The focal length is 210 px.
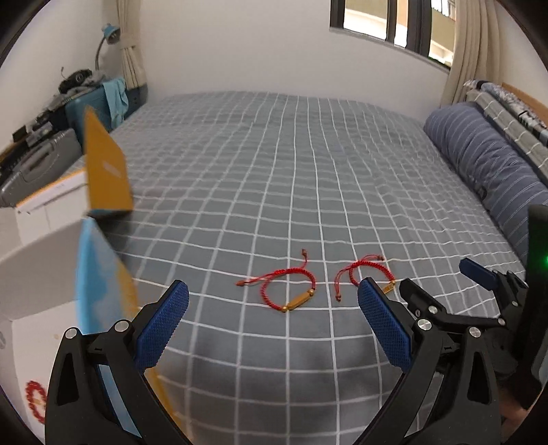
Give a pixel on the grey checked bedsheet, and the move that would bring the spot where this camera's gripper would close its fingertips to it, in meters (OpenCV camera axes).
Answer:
(274, 154), offset (0.006, -0.219, 0.401)

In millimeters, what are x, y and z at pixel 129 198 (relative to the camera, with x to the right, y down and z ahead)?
(-274, -50, 334)

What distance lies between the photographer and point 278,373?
173 millimetres

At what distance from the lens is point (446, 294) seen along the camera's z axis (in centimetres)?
23.1

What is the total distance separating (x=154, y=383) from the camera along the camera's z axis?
139 millimetres

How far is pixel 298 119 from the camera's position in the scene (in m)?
0.727

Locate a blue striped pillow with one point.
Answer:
(486,161)

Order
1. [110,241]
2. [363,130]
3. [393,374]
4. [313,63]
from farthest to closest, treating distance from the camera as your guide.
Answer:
[313,63]
[363,130]
[110,241]
[393,374]

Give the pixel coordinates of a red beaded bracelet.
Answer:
(33,403)

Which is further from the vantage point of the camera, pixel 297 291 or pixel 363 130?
pixel 363 130

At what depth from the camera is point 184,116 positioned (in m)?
0.734

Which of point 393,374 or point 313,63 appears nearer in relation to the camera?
point 393,374

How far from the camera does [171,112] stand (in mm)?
763

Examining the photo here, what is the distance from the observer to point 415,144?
68.6 cm

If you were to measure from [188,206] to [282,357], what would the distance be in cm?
28.8

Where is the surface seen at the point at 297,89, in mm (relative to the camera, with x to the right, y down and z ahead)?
(120, -661, 871)

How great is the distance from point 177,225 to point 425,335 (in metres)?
0.337

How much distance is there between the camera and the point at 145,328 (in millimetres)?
67

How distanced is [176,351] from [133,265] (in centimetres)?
14.3

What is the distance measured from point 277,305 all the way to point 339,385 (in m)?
0.116
